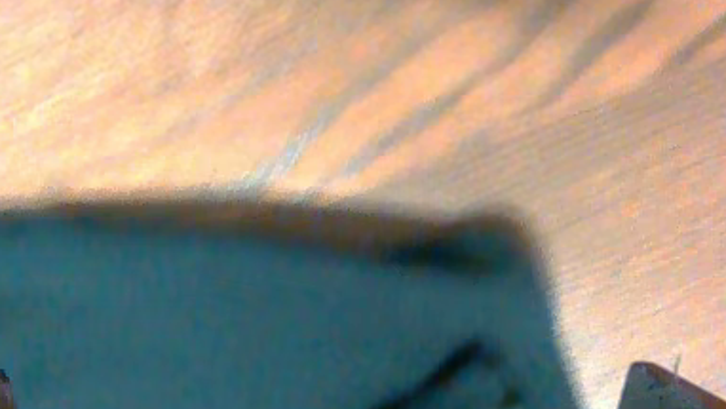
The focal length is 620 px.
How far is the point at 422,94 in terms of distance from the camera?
0.798 ft

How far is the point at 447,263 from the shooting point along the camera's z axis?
0.810 ft

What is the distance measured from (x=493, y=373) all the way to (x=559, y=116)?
102mm

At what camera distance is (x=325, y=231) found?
0.823ft

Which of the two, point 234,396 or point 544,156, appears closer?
point 544,156

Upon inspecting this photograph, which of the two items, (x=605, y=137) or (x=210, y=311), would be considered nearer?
(x=605, y=137)

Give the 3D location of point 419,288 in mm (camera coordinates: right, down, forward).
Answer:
(22, 33, 249)

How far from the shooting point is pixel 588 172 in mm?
239

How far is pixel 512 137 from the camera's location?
0.790 ft

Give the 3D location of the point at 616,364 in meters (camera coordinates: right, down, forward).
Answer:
(0.096, 0.060, 0.243)

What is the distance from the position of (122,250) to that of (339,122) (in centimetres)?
10.9

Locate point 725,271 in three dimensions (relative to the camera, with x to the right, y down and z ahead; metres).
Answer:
(0.132, 0.024, 0.236)

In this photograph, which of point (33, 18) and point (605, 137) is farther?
point (33, 18)

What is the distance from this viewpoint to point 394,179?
24.7 cm

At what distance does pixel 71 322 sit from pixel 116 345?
0.024 m

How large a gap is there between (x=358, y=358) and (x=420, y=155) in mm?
86

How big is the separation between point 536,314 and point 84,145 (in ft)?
0.658

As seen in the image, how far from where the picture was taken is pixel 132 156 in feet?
0.845

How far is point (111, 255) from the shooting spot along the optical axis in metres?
0.262

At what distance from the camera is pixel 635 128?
0.774 ft

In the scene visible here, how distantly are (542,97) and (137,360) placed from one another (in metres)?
0.200
